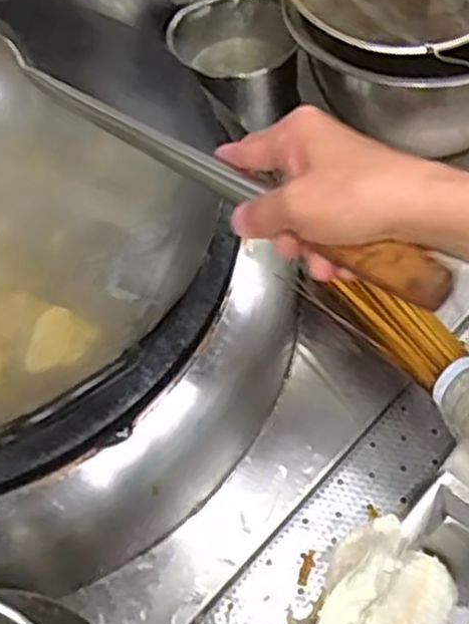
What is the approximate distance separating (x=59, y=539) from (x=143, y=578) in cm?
7.0

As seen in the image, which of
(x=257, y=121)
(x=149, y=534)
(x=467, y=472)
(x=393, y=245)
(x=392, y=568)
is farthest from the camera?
(x=257, y=121)

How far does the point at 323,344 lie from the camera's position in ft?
2.297

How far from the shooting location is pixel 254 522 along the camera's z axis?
2.050ft

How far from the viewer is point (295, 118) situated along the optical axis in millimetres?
442

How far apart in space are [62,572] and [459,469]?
11.89 inches

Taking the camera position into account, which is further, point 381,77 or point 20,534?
point 381,77

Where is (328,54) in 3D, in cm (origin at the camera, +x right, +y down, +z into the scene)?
(8.5, -23.0, 69.7)

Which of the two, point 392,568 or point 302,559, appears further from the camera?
point 302,559

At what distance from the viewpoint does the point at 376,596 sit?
473mm

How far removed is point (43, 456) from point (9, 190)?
9.53 inches

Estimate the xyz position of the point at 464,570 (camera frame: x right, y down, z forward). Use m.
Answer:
(0.152, 0.171, 0.508)

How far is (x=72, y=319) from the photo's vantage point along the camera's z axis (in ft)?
1.975

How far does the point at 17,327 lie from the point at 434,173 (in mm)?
346

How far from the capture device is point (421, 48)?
697mm

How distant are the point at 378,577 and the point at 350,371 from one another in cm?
22.9

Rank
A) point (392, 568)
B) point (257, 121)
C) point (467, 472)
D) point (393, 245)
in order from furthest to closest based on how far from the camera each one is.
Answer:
point (257, 121), point (467, 472), point (392, 568), point (393, 245)

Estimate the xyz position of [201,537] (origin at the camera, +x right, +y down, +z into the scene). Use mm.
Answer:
(-24, 175, 623)

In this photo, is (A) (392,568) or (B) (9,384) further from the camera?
(B) (9,384)

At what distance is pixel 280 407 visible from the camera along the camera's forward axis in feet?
2.213

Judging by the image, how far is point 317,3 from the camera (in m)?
0.736

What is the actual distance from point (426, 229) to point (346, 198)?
45mm

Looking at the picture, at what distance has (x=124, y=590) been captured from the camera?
0.607 meters
